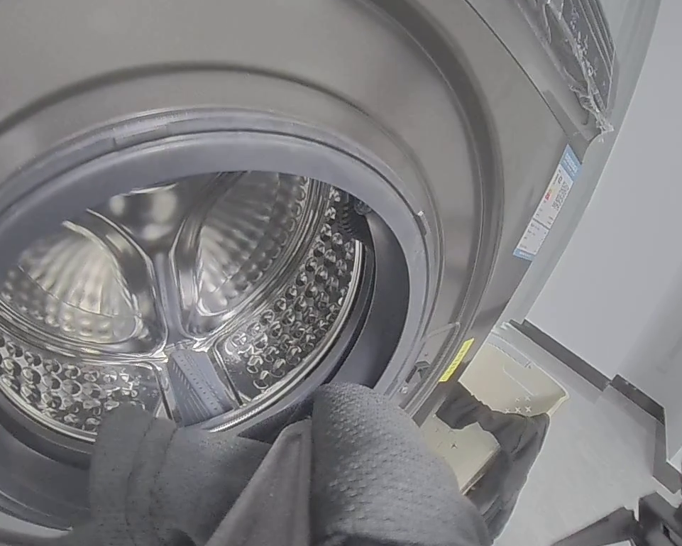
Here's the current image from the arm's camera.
Looking at this photo, what's the depth of the spot at <528, 250>? [mm]

344 millimeters

How far is the spot at <528, 250> to the spot at <349, 35>? [mm]

286 millimeters

The spot at <539, 496> — depth? [mm]

948 millimeters

Distance from the spot at <161, 77> to the spot at <417, 302>? [mm]

224 millimeters

